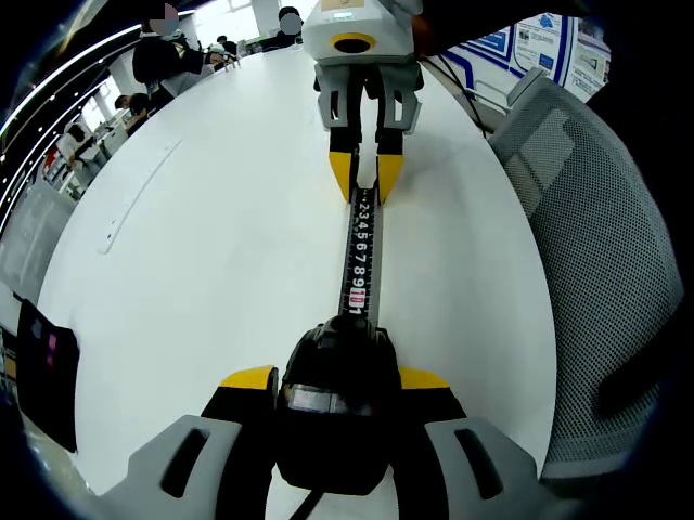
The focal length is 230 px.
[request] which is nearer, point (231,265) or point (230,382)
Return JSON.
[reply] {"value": "point (230,382)"}
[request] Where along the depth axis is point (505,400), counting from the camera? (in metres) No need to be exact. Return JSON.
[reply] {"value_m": 0.12}
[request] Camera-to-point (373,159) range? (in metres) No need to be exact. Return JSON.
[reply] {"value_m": 0.25}
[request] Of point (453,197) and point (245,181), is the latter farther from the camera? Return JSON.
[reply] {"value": true}
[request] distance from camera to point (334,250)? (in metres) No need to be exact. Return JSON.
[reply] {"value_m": 0.19}
